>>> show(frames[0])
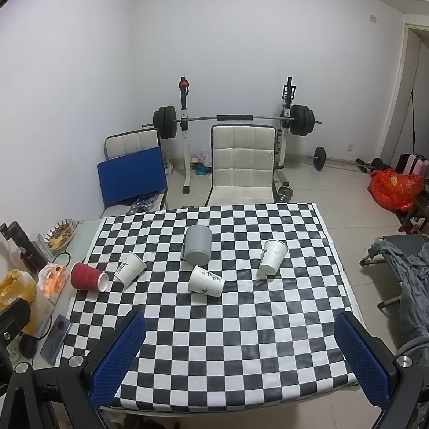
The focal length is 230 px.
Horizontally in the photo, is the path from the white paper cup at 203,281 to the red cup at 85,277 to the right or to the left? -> left
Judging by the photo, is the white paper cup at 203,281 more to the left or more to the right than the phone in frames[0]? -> right
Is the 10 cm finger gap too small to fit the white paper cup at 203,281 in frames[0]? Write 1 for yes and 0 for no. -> 0
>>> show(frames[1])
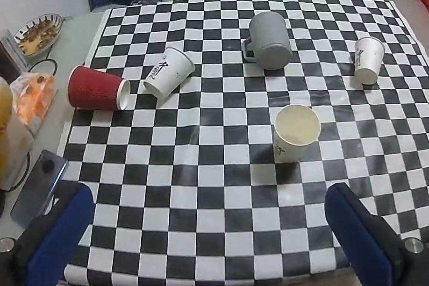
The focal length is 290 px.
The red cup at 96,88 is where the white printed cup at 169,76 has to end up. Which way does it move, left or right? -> left
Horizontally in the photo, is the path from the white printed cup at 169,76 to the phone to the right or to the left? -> left
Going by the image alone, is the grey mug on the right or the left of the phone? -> right
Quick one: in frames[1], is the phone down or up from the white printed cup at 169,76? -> down
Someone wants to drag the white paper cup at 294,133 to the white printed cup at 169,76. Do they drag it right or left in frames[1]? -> left
